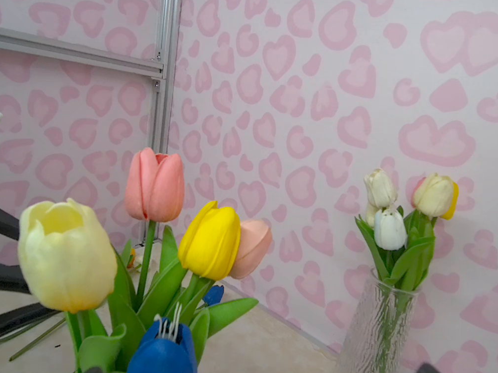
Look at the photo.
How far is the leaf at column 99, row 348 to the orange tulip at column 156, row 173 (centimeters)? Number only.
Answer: 9.6
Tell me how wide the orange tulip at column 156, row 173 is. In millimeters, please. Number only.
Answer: 34
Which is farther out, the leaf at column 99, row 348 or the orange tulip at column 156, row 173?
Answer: orange tulip
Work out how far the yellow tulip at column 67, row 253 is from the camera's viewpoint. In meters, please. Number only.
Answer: 0.128
